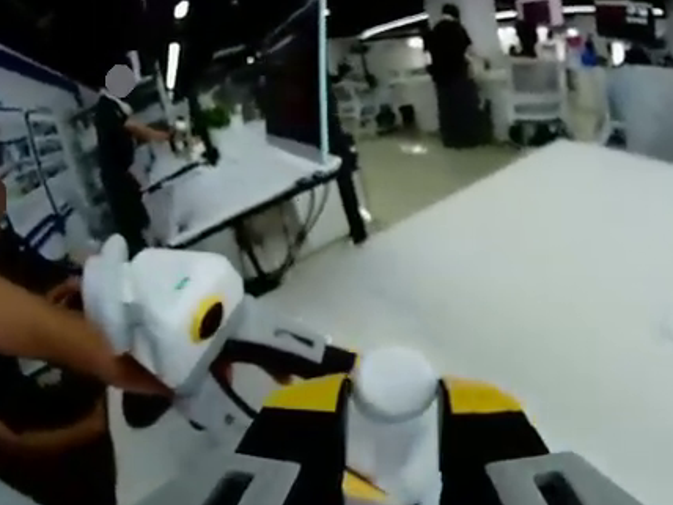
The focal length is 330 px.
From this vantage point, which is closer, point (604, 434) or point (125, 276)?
point (125, 276)

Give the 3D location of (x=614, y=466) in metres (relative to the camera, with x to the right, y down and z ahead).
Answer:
(0.202, 0.175, 0.148)

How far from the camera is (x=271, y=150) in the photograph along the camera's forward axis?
2.158ft

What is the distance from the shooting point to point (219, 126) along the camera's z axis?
8.197 ft

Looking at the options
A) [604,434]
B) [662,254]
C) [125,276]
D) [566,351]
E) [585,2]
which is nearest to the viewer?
[125,276]

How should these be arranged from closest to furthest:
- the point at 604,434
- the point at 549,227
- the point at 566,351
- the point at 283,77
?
the point at 604,434 → the point at 566,351 → the point at 549,227 → the point at 283,77

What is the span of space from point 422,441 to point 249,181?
43.8 cm

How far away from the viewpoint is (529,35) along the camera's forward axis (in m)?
1.99

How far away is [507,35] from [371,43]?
2096 millimetres

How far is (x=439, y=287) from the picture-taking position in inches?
15.93

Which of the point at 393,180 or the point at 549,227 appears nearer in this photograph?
the point at 549,227

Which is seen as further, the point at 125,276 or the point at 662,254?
the point at 662,254

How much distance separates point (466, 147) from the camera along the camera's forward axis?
10.741 ft

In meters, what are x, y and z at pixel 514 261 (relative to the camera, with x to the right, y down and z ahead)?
(0.236, 0.015, 0.398)

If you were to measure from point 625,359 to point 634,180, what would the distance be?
495 mm

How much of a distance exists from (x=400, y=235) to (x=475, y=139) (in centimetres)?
325.0

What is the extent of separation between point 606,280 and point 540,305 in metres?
0.10

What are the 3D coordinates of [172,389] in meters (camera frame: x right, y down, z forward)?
(-0.096, 0.078, 0.162)

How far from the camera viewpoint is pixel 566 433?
0.637 ft

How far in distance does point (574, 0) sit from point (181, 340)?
5856 millimetres

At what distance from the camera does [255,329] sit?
8.15 inches

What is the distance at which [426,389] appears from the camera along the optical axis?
115mm

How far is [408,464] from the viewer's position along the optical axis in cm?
22.6
